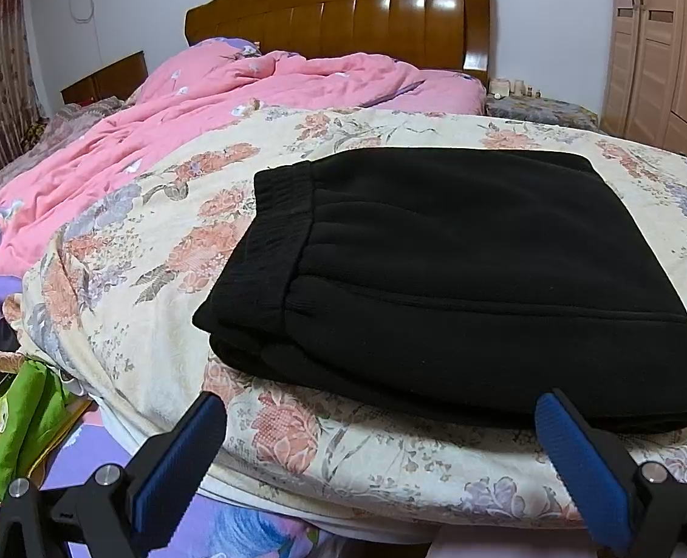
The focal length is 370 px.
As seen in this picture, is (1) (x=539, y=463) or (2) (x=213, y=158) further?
(2) (x=213, y=158)

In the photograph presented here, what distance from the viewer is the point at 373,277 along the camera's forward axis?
0.192 m

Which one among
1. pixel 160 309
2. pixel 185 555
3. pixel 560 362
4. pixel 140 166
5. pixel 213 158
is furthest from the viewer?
pixel 140 166

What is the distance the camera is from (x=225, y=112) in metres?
0.889

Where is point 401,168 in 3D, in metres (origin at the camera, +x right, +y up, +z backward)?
(0.044, 0.087, -0.283)

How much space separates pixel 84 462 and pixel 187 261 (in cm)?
22.7

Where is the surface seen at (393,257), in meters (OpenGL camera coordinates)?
(0.028, 0.012, -0.207)

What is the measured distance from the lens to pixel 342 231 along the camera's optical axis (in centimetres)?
23.2

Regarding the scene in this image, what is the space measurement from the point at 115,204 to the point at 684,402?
61.3 centimetres

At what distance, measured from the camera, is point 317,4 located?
151.0 cm

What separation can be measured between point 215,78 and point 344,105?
60.0 cm

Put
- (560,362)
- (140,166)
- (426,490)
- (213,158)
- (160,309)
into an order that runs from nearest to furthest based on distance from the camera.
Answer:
(560,362), (426,490), (160,309), (213,158), (140,166)

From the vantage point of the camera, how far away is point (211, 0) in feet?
5.615

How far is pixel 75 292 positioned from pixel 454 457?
1.247 ft

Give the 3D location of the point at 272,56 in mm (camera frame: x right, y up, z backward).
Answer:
(-341, 993, -1452)

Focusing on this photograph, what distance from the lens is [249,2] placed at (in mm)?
1615

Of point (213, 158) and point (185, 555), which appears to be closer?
point (185, 555)

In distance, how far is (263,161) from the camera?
0.509 m

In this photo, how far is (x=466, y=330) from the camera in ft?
0.538

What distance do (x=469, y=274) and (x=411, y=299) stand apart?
3.4 cm

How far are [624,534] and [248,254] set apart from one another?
0.233 meters

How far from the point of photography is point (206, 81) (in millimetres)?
1194

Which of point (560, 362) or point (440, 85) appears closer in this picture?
point (560, 362)
